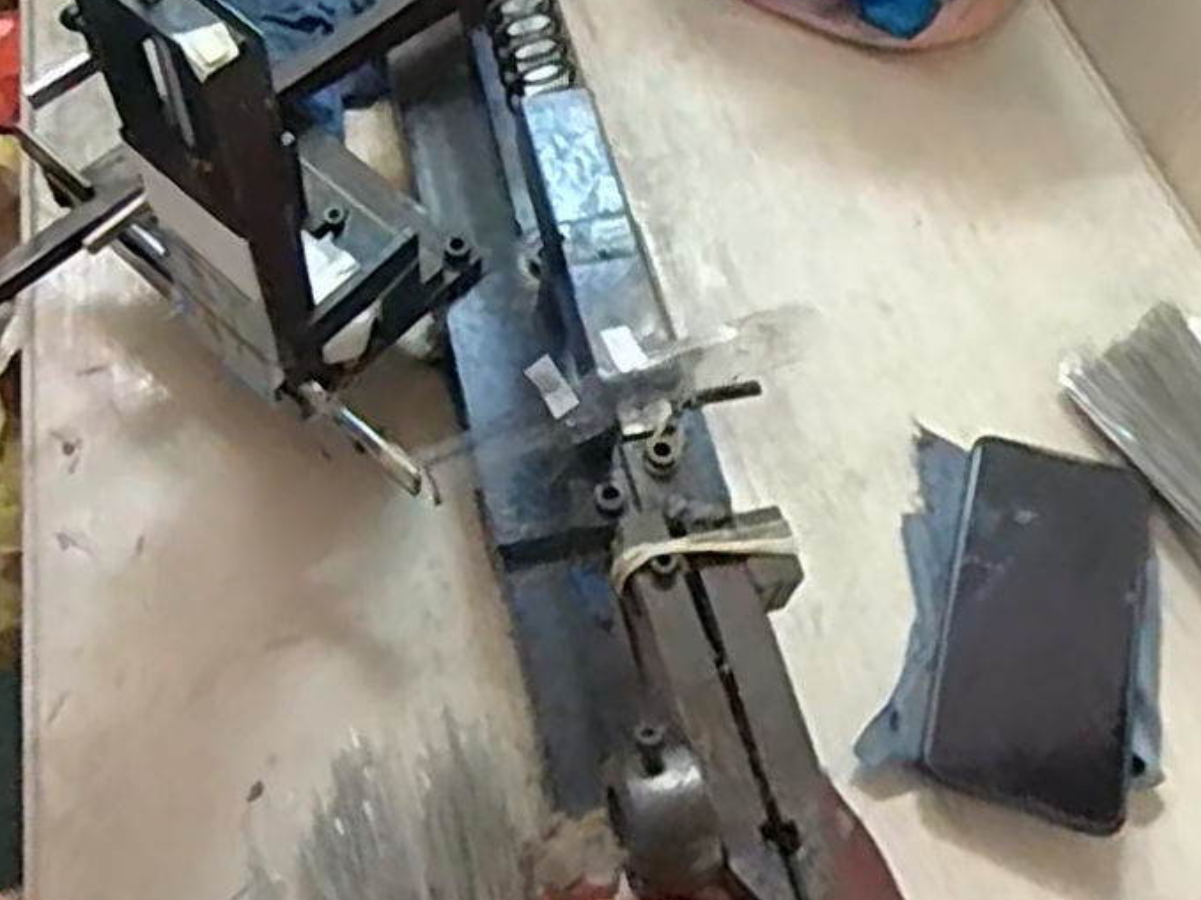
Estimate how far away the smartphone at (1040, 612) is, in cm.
51.1
